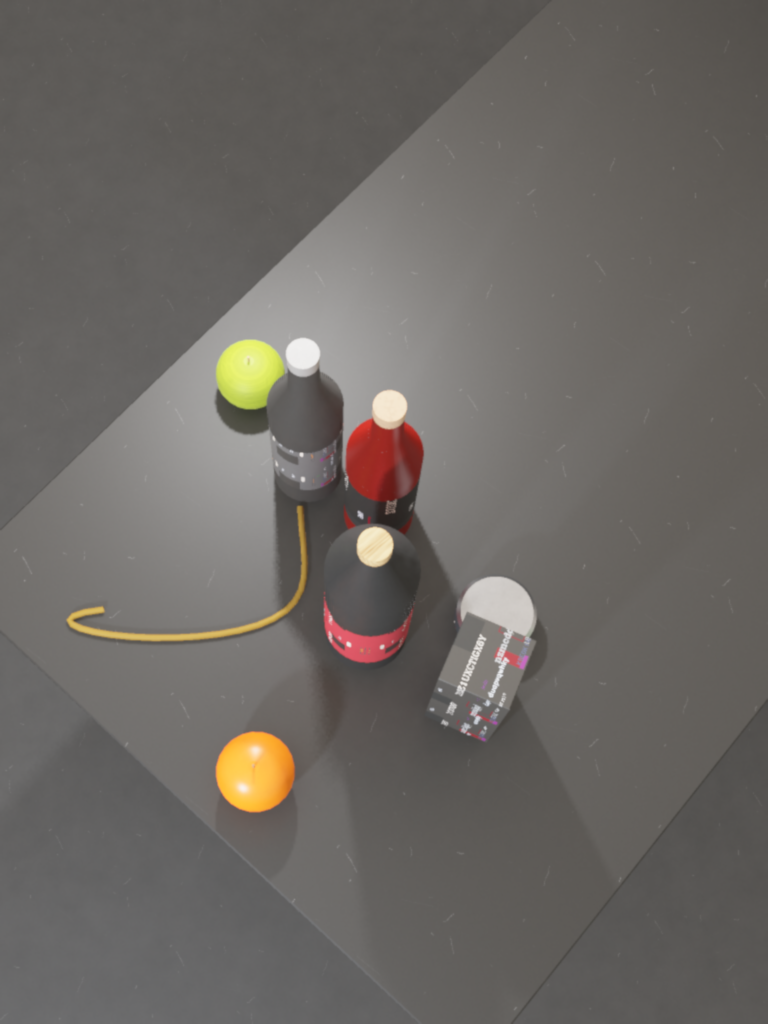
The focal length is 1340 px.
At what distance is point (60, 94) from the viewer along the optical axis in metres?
2.422

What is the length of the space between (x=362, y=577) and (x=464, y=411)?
0.406 meters

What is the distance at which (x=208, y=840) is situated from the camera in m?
2.017

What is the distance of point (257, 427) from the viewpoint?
1.504m

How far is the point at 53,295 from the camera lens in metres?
2.294

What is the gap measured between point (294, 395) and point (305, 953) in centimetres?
104.0

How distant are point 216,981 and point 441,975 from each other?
0.732 meters

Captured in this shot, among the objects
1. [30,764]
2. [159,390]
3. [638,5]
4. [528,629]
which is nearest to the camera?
[528,629]

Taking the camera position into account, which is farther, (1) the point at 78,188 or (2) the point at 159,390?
(1) the point at 78,188

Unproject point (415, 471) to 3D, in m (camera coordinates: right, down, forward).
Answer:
(0.030, -0.039, 1.291)

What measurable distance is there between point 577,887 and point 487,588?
318 mm

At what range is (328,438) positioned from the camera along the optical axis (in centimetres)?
132.0

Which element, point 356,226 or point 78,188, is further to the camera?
point 78,188

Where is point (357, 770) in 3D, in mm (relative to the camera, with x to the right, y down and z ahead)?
(-27, 268, 1387)

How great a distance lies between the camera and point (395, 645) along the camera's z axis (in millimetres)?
1354

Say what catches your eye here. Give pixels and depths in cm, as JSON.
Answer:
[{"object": "bottle", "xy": [369, 595], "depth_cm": 118.1}]

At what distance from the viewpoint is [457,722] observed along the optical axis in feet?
4.487

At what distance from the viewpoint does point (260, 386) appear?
1.455 meters
